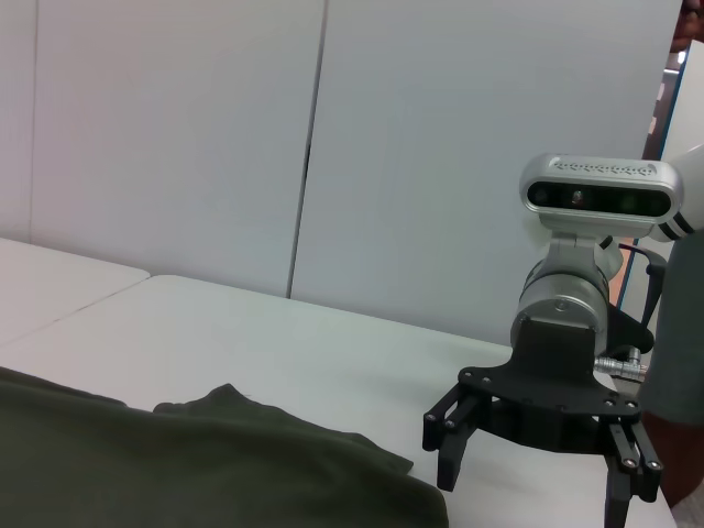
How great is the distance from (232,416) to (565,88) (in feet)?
1.733

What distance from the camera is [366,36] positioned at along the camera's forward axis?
806 mm

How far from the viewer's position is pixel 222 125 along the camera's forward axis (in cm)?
86.9

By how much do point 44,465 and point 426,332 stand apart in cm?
50.3

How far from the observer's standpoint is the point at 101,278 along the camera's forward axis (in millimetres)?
860

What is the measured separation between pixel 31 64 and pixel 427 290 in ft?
1.985

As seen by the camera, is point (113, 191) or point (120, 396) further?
point (113, 191)

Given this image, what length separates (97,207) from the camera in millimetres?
934

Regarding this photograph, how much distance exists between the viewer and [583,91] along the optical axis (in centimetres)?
77.5

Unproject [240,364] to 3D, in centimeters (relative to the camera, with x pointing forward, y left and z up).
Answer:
(66.9, 10.4, -9.6)

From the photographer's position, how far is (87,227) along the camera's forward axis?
94.5cm

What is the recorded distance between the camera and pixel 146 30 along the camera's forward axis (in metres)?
0.857

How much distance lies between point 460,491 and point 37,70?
766 mm

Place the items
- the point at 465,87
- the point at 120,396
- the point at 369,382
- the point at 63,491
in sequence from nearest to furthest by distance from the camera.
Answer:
the point at 63,491
the point at 120,396
the point at 369,382
the point at 465,87

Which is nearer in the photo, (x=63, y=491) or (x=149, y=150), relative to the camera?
(x=63, y=491)

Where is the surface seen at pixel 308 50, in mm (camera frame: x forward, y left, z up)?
(823, 44, 267)

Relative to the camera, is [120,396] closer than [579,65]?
Yes

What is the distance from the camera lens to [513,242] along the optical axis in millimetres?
833

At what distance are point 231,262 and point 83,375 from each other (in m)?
0.342

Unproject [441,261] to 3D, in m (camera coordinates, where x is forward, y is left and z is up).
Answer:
(0.856, -0.124, 0.009)

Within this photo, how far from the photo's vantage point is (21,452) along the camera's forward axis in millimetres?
465

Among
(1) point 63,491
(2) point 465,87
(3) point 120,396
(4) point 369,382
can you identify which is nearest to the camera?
(1) point 63,491

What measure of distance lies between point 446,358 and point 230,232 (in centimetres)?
33.6
